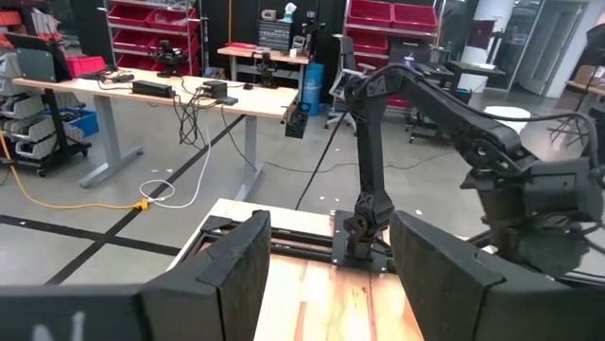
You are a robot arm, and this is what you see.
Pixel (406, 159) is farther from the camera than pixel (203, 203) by 1.02 m.
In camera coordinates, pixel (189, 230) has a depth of 2.04 m.
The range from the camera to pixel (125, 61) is 4.15 m.
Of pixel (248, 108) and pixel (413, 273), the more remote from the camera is pixel (248, 108).
